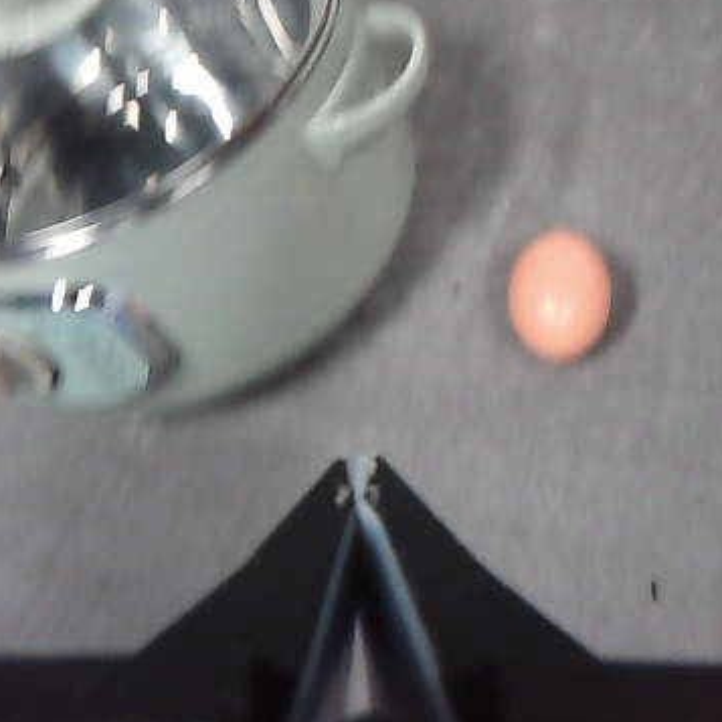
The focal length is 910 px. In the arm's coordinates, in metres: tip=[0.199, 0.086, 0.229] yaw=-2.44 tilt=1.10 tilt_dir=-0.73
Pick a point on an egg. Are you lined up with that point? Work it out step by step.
Egg: at (561, 296)
Where the gripper would land, going straight down: below the image
Error right in the image ≈ 0.038 m
Error up in the image ≈ 0.178 m
Image right, in the arm's axes = (cos(yaw), sin(yaw)) = (cos(-2.44), sin(-2.44)) = (-0.764, -0.645)
Image up, in the arm's axes = (-sin(yaw), cos(yaw)) = (0.645, -0.764)
Move = error right × image right + error up × image up = 0.038 × (-0.764, -0.645) + 0.178 × (0.645, -0.764) = (0.086, -0.161) m
Goal = tip + move = (0.199, 0.086) + (0.086, -0.161) = (0.285, -0.075) m
Distance to move = √(0.086² + (-0.161)²) = 0.183 m
Lined up (within 0.02 m)? 0.183 ≥ 0.02, so no
